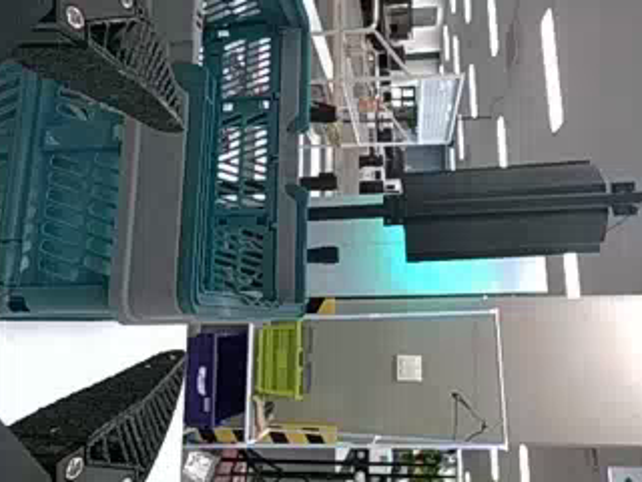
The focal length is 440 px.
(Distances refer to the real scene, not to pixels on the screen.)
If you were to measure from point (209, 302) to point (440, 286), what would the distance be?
2.008m

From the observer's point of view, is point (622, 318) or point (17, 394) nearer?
point (17, 394)

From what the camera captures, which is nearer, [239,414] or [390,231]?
[239,414]

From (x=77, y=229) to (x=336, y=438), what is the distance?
207.1 centimetres

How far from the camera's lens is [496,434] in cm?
199.4

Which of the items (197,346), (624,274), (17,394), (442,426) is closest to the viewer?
(17,394)

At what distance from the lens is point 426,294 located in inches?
86.53

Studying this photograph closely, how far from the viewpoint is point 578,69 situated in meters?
3.631

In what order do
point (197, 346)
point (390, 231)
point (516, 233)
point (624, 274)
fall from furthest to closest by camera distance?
point (624, 274), point (390, 231), point (197, 346), point (516, 233)

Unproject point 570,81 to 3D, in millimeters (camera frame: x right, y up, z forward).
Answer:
(2296, 1471, 3799)

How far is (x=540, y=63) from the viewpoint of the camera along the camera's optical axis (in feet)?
15.198

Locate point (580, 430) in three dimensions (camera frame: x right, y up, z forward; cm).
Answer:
(120.6, -88.3, 192.0)

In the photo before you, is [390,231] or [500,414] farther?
[390,231]

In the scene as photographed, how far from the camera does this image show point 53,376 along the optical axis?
20.64 inches

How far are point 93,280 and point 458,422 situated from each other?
81.82 inches

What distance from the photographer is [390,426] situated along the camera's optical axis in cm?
210.5

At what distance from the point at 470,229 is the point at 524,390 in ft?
3.265

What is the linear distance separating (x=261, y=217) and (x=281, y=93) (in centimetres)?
18.2

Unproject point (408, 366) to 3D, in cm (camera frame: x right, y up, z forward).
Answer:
(43.5, -62.3, 213.8)

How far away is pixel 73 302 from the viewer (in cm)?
30.7

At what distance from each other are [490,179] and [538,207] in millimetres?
198

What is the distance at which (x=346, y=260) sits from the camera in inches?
91.13

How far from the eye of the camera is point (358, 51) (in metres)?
2.545
